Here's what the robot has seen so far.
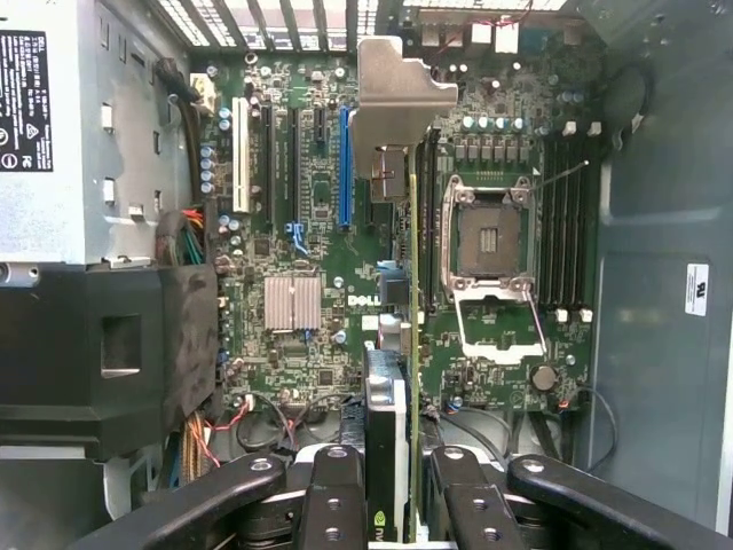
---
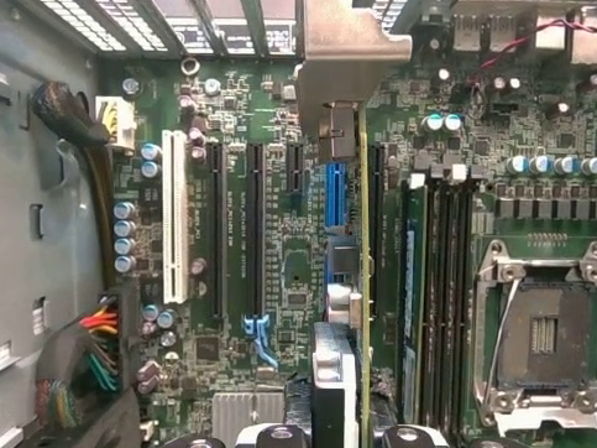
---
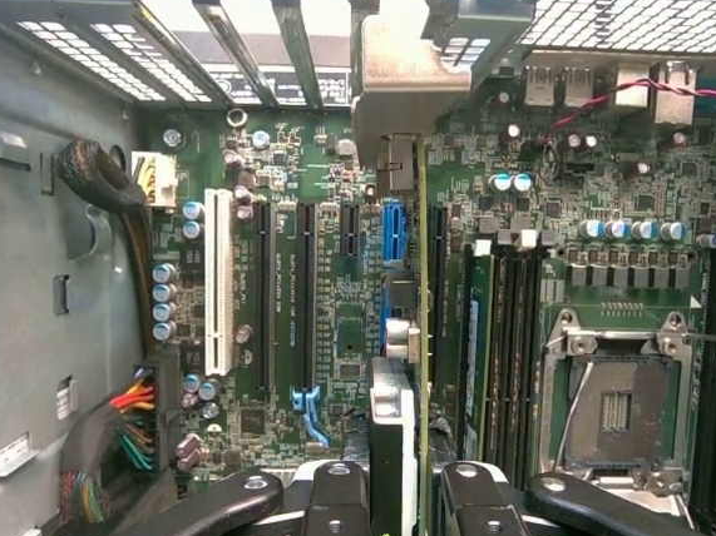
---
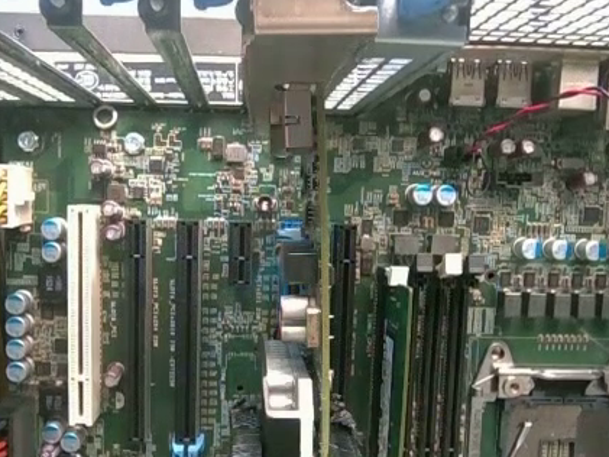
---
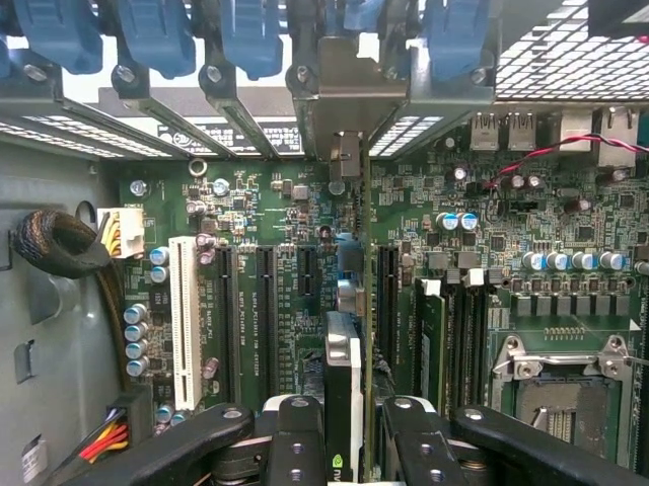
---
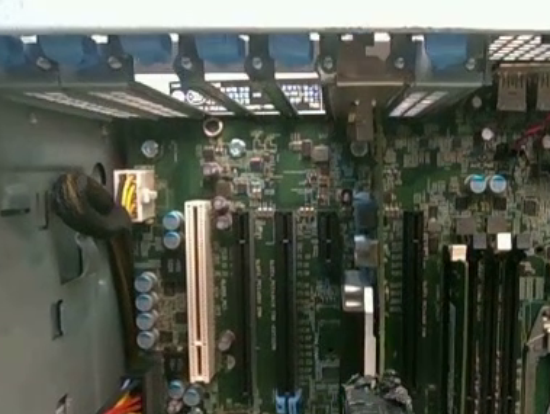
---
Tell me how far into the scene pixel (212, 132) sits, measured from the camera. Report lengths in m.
0.278 m
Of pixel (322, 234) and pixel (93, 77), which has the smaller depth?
pixel (93, 77)
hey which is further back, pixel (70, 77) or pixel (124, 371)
pixel (124, 371)
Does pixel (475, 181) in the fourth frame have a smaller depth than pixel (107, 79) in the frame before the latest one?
no
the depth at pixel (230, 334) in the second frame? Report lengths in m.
0.257 m
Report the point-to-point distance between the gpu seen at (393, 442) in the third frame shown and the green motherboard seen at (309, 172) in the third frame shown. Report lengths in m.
0.150 m
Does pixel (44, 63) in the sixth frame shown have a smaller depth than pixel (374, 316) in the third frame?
yes
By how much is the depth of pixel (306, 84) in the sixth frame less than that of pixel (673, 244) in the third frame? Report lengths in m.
0.064 m
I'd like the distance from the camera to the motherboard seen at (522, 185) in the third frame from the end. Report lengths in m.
0.239 m
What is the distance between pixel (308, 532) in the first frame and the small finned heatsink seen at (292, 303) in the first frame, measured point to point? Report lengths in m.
0.288 m
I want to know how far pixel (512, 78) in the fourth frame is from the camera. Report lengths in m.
0.220 m
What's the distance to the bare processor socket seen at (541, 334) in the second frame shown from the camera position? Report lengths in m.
0.256 m
